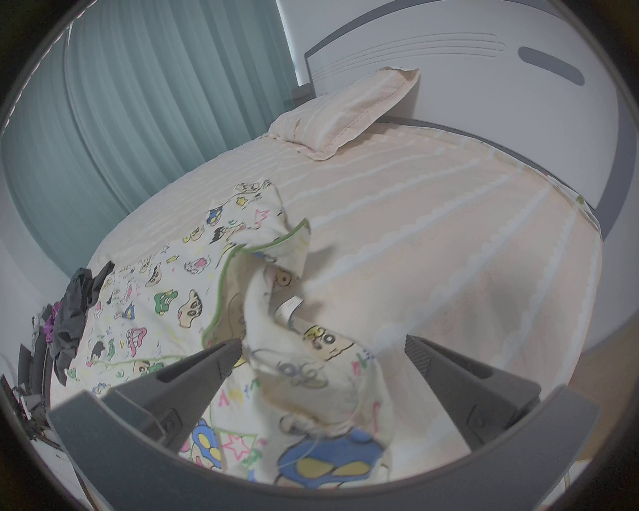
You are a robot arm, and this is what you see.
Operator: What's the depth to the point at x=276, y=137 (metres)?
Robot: 0.66 metres.
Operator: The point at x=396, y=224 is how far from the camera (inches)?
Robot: 8 inches.
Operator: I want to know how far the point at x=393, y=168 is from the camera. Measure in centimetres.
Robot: 29 centimetres.
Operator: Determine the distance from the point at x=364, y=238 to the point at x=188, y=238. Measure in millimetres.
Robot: 285 millimetres.
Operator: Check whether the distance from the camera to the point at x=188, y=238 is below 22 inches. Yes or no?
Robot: Yes.
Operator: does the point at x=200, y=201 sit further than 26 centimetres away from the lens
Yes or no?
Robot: Yes.
